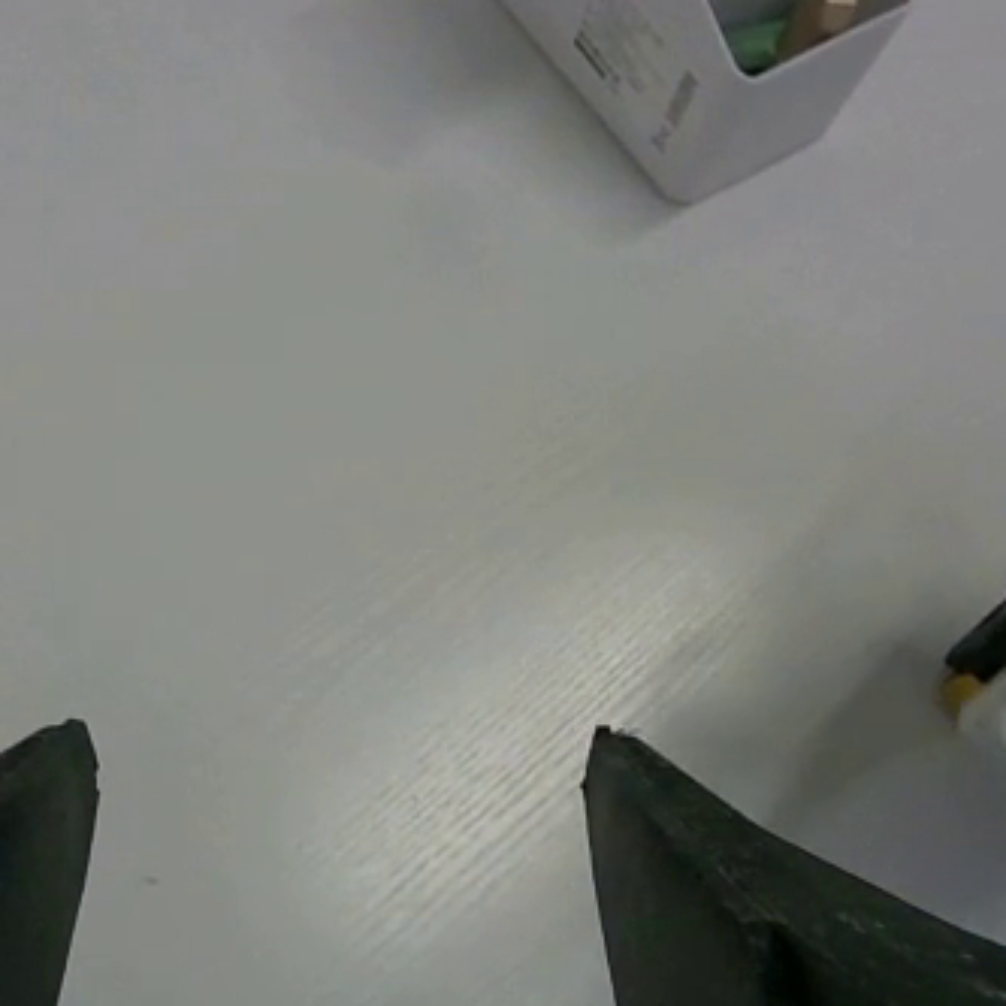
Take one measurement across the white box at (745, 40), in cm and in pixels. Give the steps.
Actual size ≈ 13.9 cm
Edge pixels: (536, 40), (886, 40)
Apparent size = 886 - 536 = 350 px
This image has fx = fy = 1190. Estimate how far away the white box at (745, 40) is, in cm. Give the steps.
Distance from the camera = focal length · actual size / apparent size = 1190 · 13.9 / 350 = 47.3 cm
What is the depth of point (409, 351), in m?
0.445
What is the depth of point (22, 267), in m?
0.439
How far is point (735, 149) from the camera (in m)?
0.463
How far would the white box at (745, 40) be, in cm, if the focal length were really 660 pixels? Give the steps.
Distance from the camera = focal length · actual size / apparent size = 660 · 13.9 / 350 = 26.2 cm
